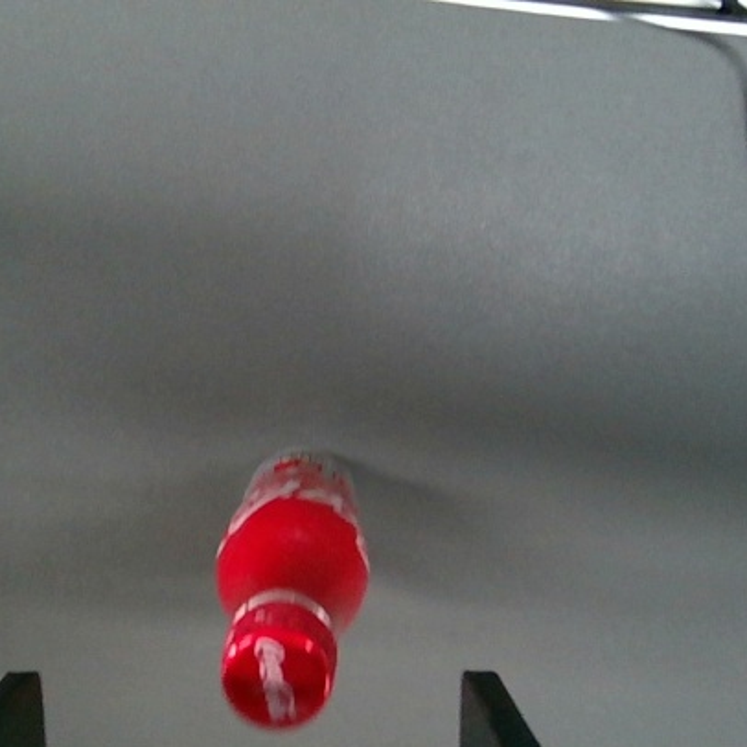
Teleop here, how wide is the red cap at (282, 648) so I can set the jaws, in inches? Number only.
1.1
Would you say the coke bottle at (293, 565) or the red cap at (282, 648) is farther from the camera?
coke bottle
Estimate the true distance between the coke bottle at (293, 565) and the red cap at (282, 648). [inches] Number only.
1.5
